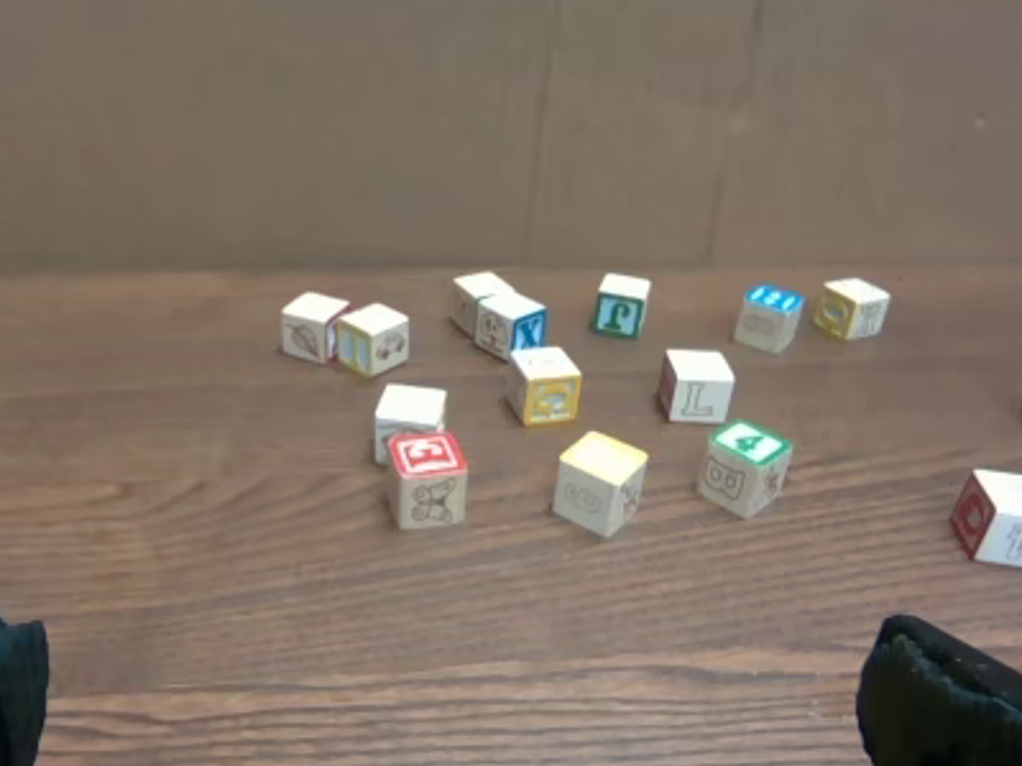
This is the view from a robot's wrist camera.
Q: If someone at the camera is told to take the leftmost of the two, which do they pick, the block @ [1010, 517] or the red-faced cube @ [430, 465]? Answer in JSON.
A: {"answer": "the red-faced cube"}
Q: Suppose the block @ [1010, 517] is pushed on its left side, camera view. Does it slide toward the red-faced cube @ [430, 465]? Answer in JSON.
A: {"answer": "no"}
